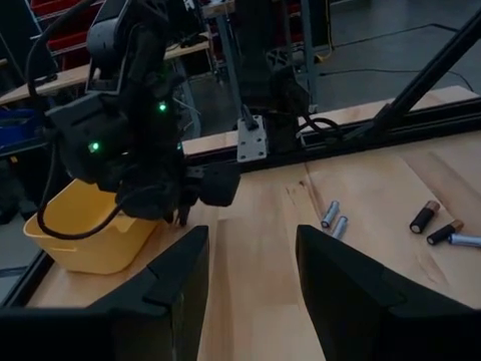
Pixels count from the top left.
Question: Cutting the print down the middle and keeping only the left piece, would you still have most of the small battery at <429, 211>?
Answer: no

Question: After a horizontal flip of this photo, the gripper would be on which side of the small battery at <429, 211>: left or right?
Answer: right

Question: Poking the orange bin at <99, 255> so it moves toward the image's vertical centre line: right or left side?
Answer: left

